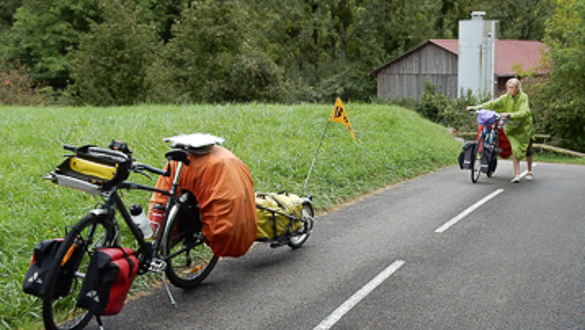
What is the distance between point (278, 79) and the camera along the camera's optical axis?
36142mm

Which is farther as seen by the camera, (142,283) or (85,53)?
(85,53)

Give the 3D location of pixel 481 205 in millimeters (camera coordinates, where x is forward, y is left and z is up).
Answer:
(9783, -2823, -600)

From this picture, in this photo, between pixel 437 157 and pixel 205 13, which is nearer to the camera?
pixel 437 157

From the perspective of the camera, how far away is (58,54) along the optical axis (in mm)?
49562

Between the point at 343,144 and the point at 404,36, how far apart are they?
41.1m

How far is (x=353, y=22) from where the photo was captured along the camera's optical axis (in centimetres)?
5096

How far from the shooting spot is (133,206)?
18.2 ft

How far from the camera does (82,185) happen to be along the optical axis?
5078 mm

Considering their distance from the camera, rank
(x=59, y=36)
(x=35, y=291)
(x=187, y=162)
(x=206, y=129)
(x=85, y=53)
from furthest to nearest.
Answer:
(x=59, y=36) → (x=85, y=53) → (x=206, y=129) → (x=187, y=162) → (x=35, y=291)

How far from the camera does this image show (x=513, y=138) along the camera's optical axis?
12264mm

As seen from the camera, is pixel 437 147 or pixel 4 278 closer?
pixel 4 278

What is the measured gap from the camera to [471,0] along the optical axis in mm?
54902

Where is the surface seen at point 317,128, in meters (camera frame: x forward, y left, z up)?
(15.62, -0.61, 0.85)

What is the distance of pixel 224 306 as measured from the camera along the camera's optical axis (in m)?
5.69

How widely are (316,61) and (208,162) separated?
4694 cm

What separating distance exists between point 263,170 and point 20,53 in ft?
144

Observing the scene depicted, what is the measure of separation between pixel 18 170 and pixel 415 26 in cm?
4670

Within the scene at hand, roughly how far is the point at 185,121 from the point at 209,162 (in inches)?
371

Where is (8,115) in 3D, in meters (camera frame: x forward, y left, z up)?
(18.97, 7.32, 1.32)

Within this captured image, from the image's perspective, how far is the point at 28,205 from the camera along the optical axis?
772 centimetres

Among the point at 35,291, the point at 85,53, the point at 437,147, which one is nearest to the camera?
the point at 35,291

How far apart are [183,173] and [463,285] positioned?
8.78 feet
